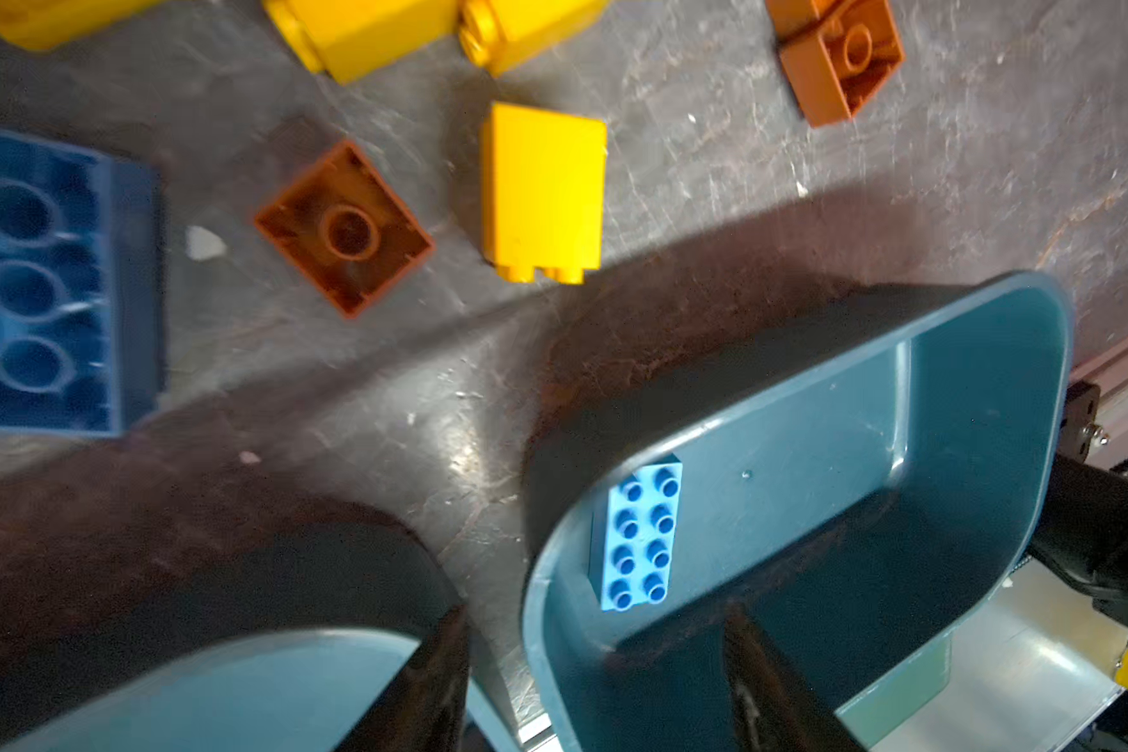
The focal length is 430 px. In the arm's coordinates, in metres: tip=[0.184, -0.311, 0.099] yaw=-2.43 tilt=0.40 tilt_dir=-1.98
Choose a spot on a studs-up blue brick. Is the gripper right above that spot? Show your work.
Studs-up blue brick: pixel (633, 532)
Spot straight below the gripper: (561, 559)
Error right in the image ≈ 0.040 m
Error up in the image ≈ -0.028 m (measured in the arm's xy plane; from this camera angle, the point appears above the landing spot)
Image right, in the arm's axes = (cos(yaw), sin(yaw)) = (cos(-2.43), sin(-2.43)) = (-0.757, -0.653)
Image up, in the arm's axes = (-sin(yaw), cos(yaw)) = (0.653, -0.757)
Move = error right · image right + error up · image up = 0.040 · (-0.757, -0.653) + (-0.028) · (0.653, -0.757) = (-0.049, -0.005) m
Goal = tip + move = (0.184, -0.311) + (-0.049, -0.005) = (0.135, -0.316) m
Length of the move = √((-0.049)² + (-0.005)²) = 0.049 m
Lined up (within 0.02 m)? 0.049 ≥ 0.02, so no
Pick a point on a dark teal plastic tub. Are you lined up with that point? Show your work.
Dark teal plastic tub: pixel (859, 438)
Spot straight below the gripper: (561, 559)
Error right in the image ≈ 0.196 m
Error up in the image ≈ -0.025 m (measured in the arm's xy plane; from this camera angle, the point appears above the landing spot)
Image right, in the arm's axes = (cos(yaw), sin(yaw)) = (cos(-2.43), sin(-2.43)) = (-0.757, -0.653)
Image up, in the arm's axes = (-sin(yaw), cos(yaw)) = (0.653, -0.757)
Move = error right · image right + error up · image up = 0.196 · (-0.757, -0.653) + (-0.025) · (0.653, -0.757) = (-0.165, -0.109) m
Goal = tip + move = (0.184, -0.311) + (-0.165, -0.109) = (0.019, -0.420) m
Length of the move = √((-0.165)² + (-0.109)²) = 0.198 m
Lined up (within 0.02 m)? 0.198 ≥ 0.02, so no
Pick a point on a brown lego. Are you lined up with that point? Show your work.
Brown lego: pixel (343, 228)
Spot straight below the gripper: (561, 559)
Error right in the image ≈ -0.046 m
Error up in the image ≈ 0.080 m
Image right, in the arm's axes = (cos(yaw), sin(yaw)) = (cos(-2.43), sin(-2.43)) = (-0.757, -0.653)
Image up, in the arm's axes = (-sin(yaw), cos(yaw)) = (0.653, -0.757)
Move = error right · image right + error up · image up = -0.046 · (-0.757, -0.653) + 0.080 · (0.653, -0.757) = (0.087, -0.031) m
Goal = tip + move = (0.184, -0.311) + (0.087, -0.031) = (0.271, -0.342) m
Length of the move = √(0.087² + (-0.031)²) = 0.092 m
Lined up (within 0.02 m)? 0.092 ≥ 0.02, so no
